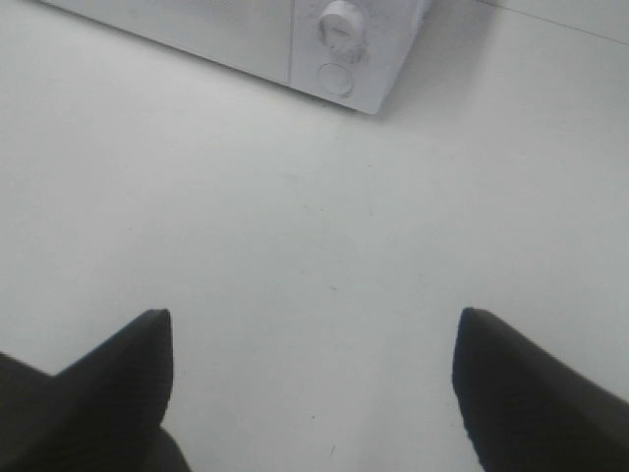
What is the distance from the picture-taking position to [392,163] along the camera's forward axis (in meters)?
0.472

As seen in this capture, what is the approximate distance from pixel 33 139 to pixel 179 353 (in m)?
0.255

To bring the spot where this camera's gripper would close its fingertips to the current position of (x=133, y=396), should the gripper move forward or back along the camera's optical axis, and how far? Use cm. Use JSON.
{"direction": "back", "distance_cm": 2.5}

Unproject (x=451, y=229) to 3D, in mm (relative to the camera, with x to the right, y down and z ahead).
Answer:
(123, 11, 439)

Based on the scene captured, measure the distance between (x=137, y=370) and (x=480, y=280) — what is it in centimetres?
36.3

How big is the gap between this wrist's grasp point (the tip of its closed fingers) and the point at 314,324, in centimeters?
27.2

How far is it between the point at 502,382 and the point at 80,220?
0.403 meters

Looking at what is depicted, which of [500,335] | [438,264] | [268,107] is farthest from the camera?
[268,107]

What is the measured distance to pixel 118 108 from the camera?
19.16 inches

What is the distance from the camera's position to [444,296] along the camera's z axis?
0.405 meters

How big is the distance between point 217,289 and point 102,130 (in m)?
0.202

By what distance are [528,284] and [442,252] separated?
7.4 centimetres

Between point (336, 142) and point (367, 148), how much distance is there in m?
0.031

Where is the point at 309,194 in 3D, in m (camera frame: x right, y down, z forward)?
(-0.004, -0.021, 0.449)

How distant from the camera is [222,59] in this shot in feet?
1.631

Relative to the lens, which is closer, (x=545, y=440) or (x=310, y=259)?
(x=545, y=440)

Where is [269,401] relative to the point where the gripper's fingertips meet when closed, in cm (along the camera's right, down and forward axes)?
(-3.2, 10.2, 23.5)

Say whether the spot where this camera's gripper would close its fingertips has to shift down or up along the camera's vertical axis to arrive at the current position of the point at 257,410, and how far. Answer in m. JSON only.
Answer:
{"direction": "down", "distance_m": 0.106}

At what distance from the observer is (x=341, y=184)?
456mm

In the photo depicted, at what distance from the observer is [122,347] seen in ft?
0.311

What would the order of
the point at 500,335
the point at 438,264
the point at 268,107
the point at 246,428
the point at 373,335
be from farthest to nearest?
the point at 268,107 → the point at 438,264 → the point at 373,335 → the point at 246,428 → the point at 500,335

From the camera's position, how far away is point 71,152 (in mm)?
457

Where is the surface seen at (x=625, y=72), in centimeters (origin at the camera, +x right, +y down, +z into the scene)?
(35.0, -16.3, 55.7)

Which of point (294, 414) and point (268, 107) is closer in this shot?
point (294, 414)

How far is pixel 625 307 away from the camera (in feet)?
1.344

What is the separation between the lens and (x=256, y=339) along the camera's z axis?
0.378 m

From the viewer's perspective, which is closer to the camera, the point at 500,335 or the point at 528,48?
the point at 500,335
